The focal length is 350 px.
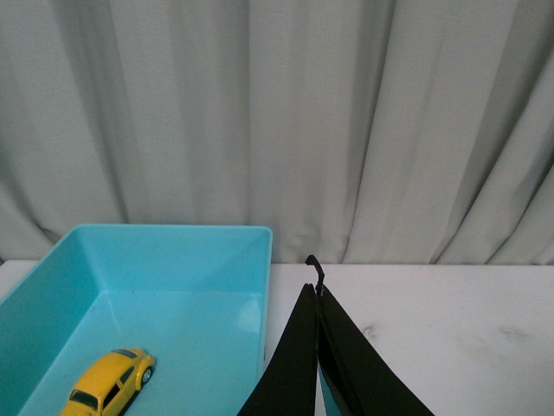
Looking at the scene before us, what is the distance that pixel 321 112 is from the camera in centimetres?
36.7

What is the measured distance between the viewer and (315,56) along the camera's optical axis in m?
0.334

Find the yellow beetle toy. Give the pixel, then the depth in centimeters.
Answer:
(108, 383), 29.9 centimeters

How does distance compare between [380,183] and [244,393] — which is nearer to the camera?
[244,393]

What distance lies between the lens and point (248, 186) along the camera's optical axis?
42.9cm

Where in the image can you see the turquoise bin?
(173, 251)

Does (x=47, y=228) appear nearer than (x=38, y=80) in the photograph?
No

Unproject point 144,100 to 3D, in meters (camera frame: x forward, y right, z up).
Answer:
(0.363, -0.139, 0.118)

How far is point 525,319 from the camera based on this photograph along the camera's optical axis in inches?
17.15

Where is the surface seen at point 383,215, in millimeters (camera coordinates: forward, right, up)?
(449, 138, -3)

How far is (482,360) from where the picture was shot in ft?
1.258

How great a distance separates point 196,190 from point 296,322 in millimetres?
369

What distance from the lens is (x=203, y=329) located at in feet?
1.337

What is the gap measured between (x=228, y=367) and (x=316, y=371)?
13.02 inches

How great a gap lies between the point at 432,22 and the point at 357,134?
128 mm

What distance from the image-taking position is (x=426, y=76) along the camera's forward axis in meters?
0.339

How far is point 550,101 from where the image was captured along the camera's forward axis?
0.360m

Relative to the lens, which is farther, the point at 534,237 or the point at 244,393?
the point at 534,237

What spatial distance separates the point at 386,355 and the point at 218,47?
0.374m
